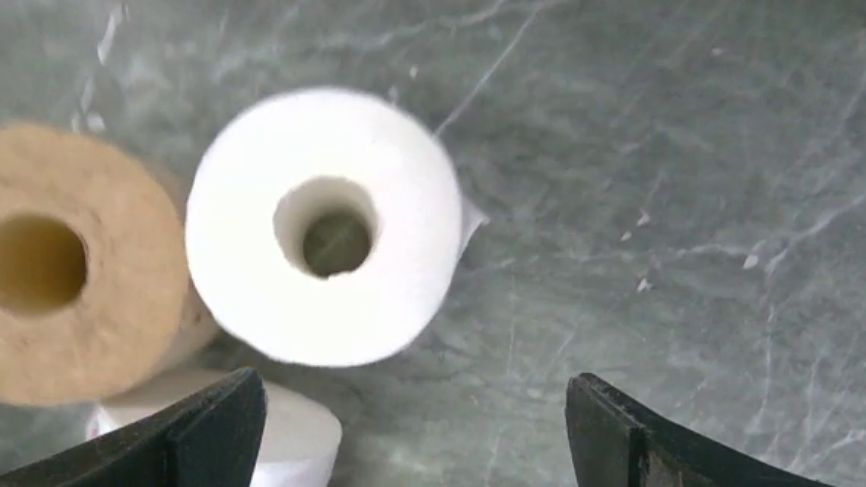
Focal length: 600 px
Which piece, right or left, would the white roll @ column 315, row 157 land in if the picture were sliced top to bottom at a point between the tan roll @ column 72, row 302 and the white roll @ column 315, row 157?
A: right
B: left

A

If someone meant to list the printed roll @ column 302, row 434 and the tan roll @ column 72, row 302 from right to left but mistakenly went left to right, which would they name first, the printed roll @ column 302, row 434 or the tan roll @ column 72, row 302?
A: the tan roll
B: the printed roll

A

Which side of centre would the printed roll @ column 302, row 434 appear on in a copy of this photo wrongly mirrored left-to-right twice, right or left?
A: right
B: left

B

